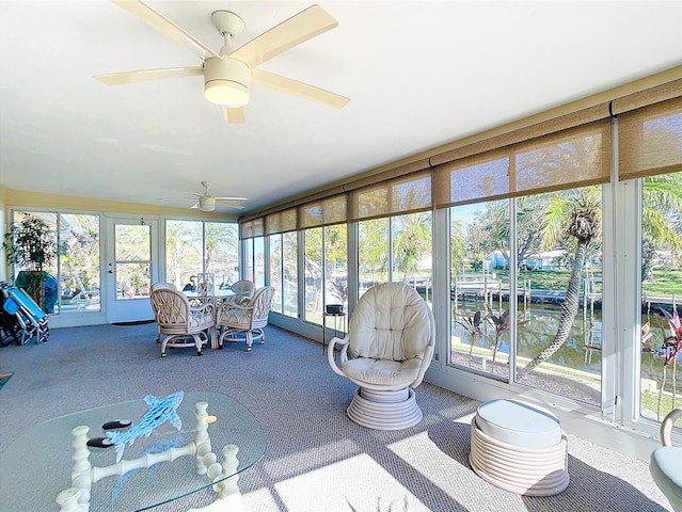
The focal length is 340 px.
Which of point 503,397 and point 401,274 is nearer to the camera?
point 503,397

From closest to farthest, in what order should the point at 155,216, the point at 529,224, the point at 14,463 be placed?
the point at 14,463 < the point at 529,224 < the point at 155,216

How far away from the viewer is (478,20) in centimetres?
165

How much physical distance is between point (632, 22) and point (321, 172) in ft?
11.0

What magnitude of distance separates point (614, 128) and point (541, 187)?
57 cm

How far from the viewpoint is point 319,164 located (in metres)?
4.23

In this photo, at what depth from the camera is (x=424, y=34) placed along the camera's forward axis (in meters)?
1.76

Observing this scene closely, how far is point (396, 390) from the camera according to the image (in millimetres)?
2753

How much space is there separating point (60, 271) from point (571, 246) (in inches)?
319

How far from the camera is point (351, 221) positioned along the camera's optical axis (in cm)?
482

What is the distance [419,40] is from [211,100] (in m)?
1.11

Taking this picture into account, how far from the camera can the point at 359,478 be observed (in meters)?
2.09

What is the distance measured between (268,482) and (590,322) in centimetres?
252

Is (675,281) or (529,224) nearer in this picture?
(675,281)

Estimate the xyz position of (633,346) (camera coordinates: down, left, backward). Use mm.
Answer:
(615, -1992, -2351)

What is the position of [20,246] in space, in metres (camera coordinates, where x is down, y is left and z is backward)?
(-0.16, 5.56, -5.97)

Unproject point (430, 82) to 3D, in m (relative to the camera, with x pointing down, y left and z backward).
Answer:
(-1.13, -0.58, -2.25)

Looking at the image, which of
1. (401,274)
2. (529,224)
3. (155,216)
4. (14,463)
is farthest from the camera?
(155,216)

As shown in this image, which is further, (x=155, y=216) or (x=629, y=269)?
(x=155, y=216)

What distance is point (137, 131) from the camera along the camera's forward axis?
3.11 meters

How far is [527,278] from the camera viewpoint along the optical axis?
9.81 feet

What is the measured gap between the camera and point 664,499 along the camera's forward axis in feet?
6.20

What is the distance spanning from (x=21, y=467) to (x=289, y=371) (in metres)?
2.51
